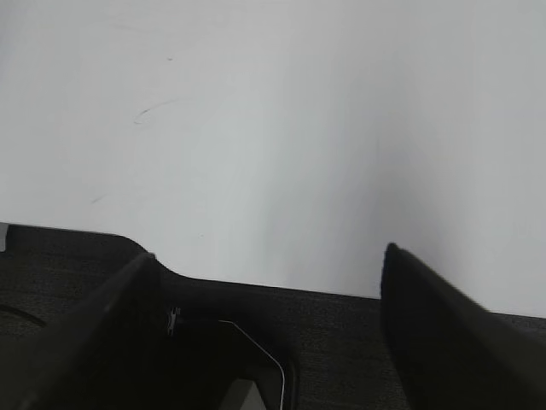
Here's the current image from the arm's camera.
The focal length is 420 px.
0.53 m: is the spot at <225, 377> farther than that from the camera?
yep
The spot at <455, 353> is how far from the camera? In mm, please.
81 mm
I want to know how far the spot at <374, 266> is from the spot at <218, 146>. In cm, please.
14.1 cm
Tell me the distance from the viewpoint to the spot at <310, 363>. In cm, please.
99.3 cm
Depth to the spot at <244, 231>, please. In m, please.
0.297 m
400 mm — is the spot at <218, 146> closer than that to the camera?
yep
